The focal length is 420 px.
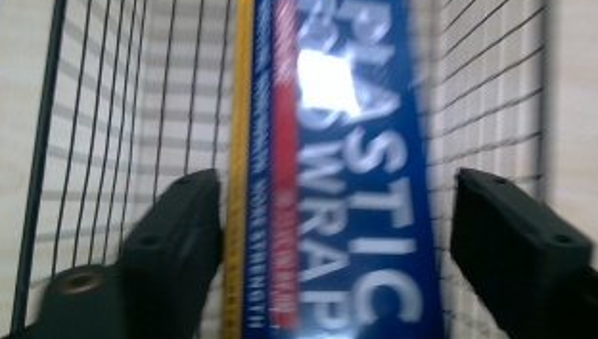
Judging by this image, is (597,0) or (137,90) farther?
(597,0)

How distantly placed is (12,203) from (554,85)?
0.27 meters

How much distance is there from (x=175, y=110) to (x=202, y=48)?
1.27 inches

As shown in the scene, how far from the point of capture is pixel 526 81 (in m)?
0.21

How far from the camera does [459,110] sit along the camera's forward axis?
0.21 metres

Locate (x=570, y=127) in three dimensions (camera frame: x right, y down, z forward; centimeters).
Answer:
(13.8, -2.1, 21.1)

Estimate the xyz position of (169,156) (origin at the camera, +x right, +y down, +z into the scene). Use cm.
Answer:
(-6.1, -0.6, 19.5)

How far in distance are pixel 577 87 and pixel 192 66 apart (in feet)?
0.64

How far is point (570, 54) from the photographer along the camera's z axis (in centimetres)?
21.5

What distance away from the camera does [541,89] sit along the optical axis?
8.34 inches

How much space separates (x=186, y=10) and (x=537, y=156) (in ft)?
0.62

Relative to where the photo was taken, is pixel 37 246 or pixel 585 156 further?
pixel 585 156

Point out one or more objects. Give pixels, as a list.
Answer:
- long blue plastic wrap box (342, 194)
- black wire basket (121, 87)

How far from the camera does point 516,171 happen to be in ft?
0.68

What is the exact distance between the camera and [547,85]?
212 millimetres

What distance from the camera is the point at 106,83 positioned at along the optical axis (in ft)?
0.63

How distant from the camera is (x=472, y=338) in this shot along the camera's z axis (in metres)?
0.20
